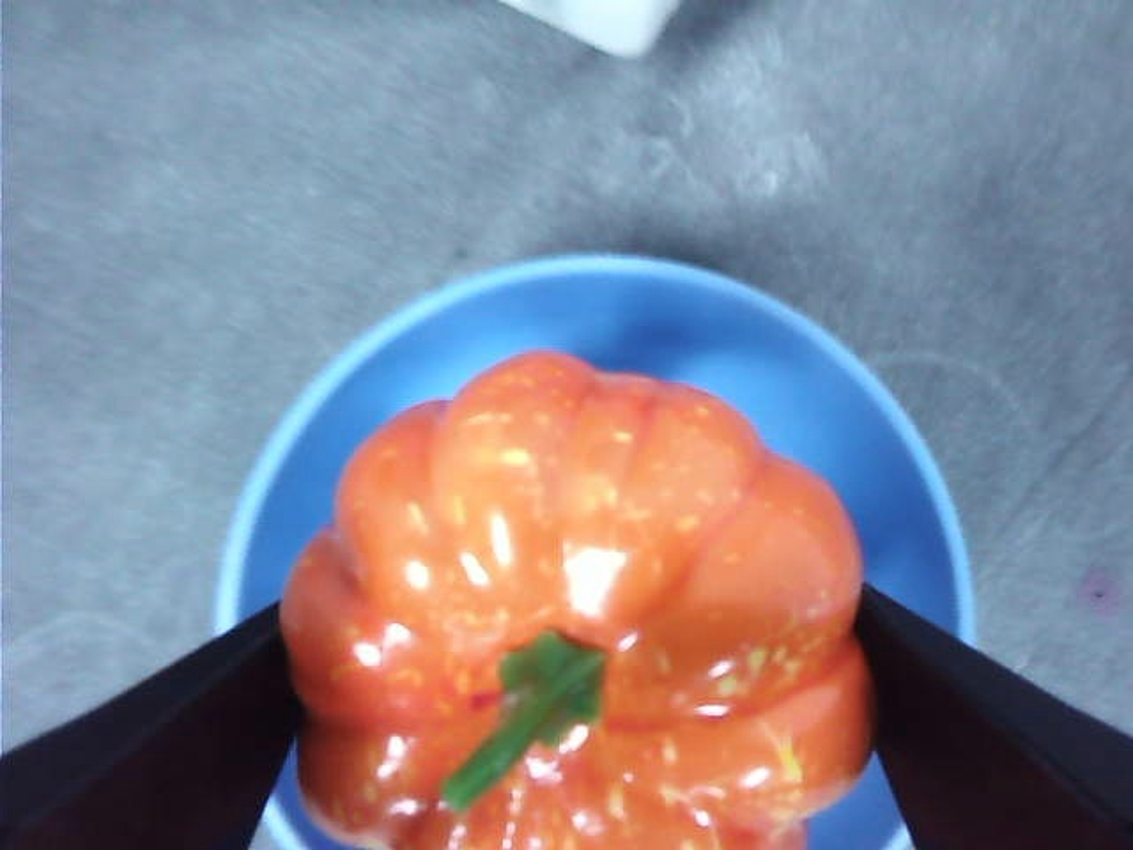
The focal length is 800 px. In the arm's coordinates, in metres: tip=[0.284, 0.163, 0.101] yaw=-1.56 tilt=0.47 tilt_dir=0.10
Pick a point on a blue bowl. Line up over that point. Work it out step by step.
Blue bowl: at (631, 314)
Spot straight below the gripper: (586, 614)
Offset right in the image ≈ 0.007 m
Offset up in the image ≈ 0.056 m
Image right, in the arm's axes = (cos(yaw), sin(yaw)) = (cos(-1.56), sin(-1.56)) = (0.011, -1.000)
Image up, in the arm's axes = (-sin(yaw), cos(yaw)) = (1.000, 0.011)
Move = offset right * image right + offset up * image up = 0.007 * (0.011, -1.000) + 0.056 * (1.000, 0.011) = (0.056, -0.006) m
Goal = tip + move = (0.284, 0.163) + (0.056, -0.006) = (0.340, 0.157) m
Distance to move = sqrt(0.056^2 + (-0.006)^2) = 0.056 m
Already lined up (within 0.02 m)? 0.056 >= 0.02, so no
